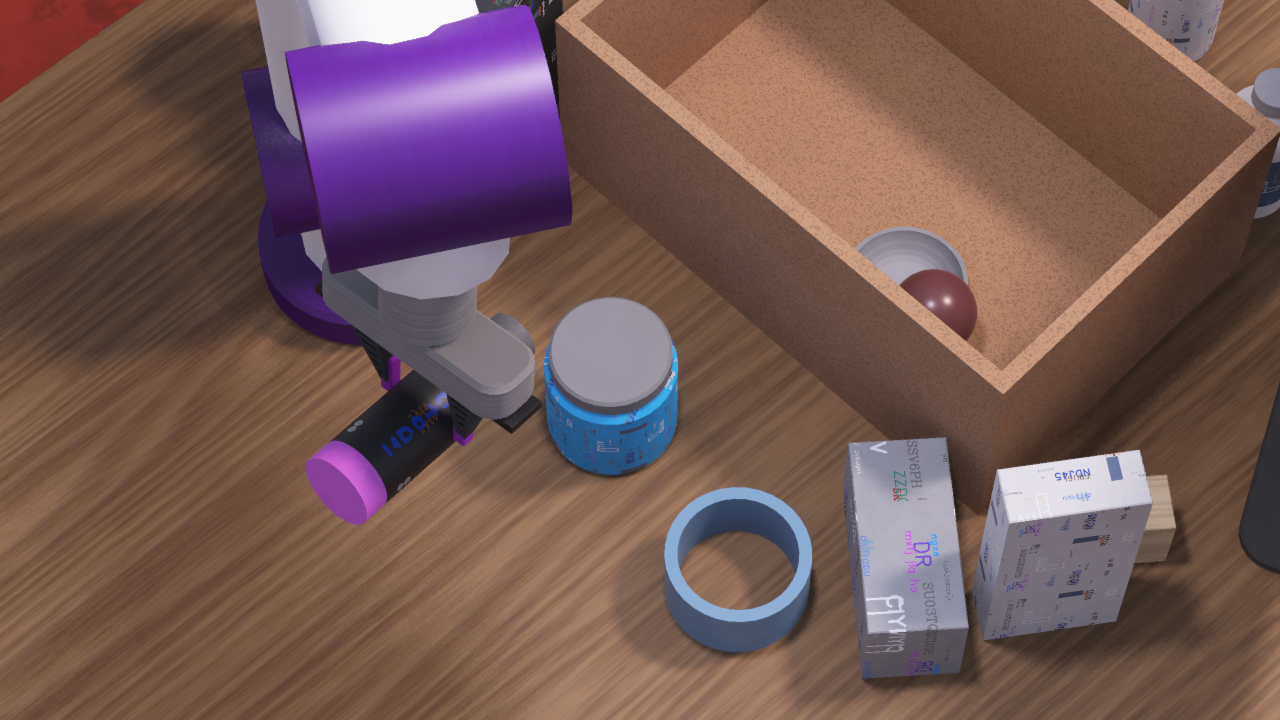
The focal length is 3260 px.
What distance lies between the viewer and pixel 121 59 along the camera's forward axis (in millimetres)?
2260

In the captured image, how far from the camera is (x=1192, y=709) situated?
2031mm

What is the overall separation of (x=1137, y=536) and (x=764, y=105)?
1.495 ft

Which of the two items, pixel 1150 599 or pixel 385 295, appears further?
pixel 1150 599

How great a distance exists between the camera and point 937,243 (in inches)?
85.36

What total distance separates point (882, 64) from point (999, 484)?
0.439 metres

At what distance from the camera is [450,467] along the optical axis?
2.112 metres

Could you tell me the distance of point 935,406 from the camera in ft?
6.659

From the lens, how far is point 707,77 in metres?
2.247

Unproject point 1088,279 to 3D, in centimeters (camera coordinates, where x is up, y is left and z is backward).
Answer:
(5.4, -29.8, -217.2)

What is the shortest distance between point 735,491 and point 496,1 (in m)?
0.341

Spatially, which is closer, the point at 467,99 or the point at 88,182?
the point at 467,99

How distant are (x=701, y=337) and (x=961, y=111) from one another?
0.250 meters

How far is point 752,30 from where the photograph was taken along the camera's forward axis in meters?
2.265

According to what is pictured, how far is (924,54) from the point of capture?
7.399ft

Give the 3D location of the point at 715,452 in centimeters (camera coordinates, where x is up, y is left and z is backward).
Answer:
(-6.0, -4.9, -211.6)

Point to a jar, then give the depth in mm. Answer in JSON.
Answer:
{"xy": [611, 386], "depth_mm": 2030}

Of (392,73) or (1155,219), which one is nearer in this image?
(392,73)
